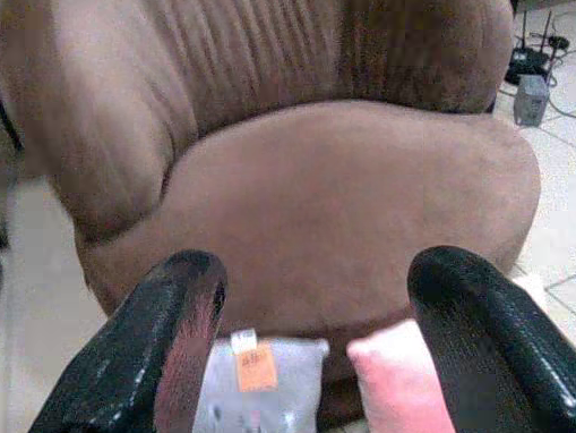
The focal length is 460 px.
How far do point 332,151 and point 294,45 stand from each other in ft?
0.918

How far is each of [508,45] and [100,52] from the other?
0.723 meters

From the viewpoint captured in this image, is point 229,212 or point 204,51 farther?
point 204,51

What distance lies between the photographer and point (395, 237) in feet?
2.055

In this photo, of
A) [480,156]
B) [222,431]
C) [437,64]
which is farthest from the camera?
[437,64]

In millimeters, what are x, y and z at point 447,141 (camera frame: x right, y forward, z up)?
(272, 800, 128)

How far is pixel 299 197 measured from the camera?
26.55 inches

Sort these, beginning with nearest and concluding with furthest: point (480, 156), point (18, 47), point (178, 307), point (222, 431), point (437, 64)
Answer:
point (178, 307) < point (222, 431) < point (18, 47) < point (480, 156) < point (437, 64)

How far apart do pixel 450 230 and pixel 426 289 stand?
58.0 centimetres

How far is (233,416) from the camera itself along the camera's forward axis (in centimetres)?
50.9

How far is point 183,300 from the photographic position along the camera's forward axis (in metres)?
0.075

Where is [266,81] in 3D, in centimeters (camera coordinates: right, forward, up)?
(-4.3, 93.0, 26.7)

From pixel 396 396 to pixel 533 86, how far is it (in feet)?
4.783

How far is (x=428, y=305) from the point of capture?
0.320ft

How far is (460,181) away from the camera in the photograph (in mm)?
709

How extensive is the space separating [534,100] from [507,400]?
1779mm

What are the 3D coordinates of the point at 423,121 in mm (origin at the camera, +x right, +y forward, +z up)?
(252, 875, 175)

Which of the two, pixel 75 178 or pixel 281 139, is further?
pixel 281 139

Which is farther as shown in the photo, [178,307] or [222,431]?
[222,431]

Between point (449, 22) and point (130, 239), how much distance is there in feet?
2.238

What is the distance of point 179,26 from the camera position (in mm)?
818

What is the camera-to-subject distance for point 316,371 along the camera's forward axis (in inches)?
21.19

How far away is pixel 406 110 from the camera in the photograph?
946 millimetres
